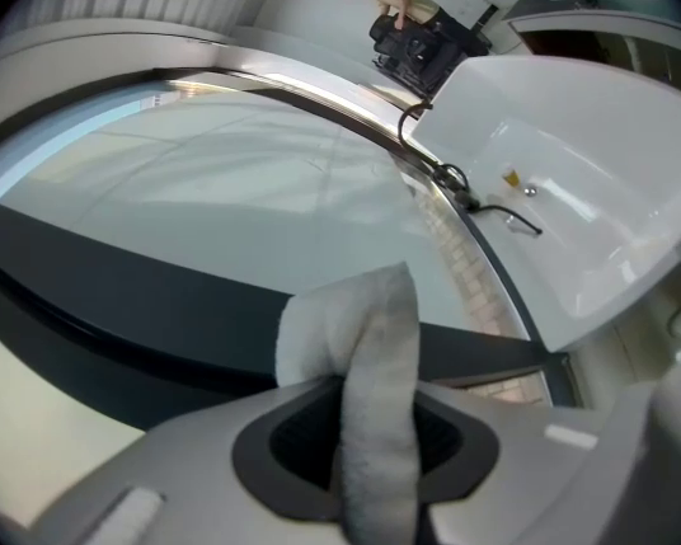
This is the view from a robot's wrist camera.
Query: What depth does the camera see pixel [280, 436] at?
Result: About 5.5cm
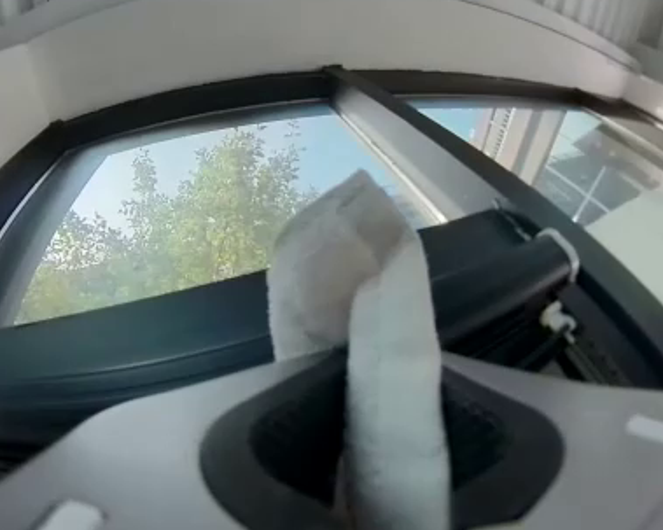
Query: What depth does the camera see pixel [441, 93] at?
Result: About 85.3cm
